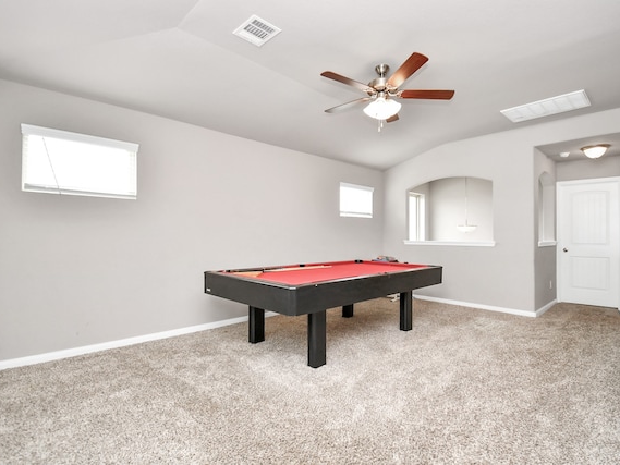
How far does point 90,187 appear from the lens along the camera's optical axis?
3.18m

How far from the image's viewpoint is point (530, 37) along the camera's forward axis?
100 inches

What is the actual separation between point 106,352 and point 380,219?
470cm

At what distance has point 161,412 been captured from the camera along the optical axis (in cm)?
207

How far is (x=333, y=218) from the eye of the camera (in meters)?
5.43

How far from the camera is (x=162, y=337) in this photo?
3578 millimetres

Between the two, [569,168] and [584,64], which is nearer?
[584,64]

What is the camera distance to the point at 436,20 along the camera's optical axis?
7.76 ft

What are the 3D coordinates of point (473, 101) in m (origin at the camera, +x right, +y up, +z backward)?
(1.86, 1.49, -3.76)

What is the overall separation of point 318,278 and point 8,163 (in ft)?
8.97

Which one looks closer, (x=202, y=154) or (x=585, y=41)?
(x=585, y=41)

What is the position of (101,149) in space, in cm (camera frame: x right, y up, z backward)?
(-200, 80, -326)

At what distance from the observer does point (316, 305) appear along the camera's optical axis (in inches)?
97.1

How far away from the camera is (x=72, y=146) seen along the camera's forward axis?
310 centimetres

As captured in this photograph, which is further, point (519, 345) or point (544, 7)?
point (519, 345)

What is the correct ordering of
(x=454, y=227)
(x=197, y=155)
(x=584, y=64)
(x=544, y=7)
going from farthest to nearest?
1. (x=454, y=227)
2. (x=197, y=155)
3. (x=584, y=64)
4. (x=544, y=7)

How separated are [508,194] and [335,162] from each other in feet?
8.49

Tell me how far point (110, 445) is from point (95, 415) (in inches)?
15.5

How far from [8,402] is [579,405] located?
12.1ft

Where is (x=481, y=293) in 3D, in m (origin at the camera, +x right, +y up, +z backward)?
(2.55, -0.91, -4.91)

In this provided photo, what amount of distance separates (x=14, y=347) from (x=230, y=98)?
290 cm

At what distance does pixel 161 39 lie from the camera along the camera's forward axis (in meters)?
2.54

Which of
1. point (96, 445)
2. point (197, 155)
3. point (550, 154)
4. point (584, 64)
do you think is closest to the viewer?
point (96, 445)
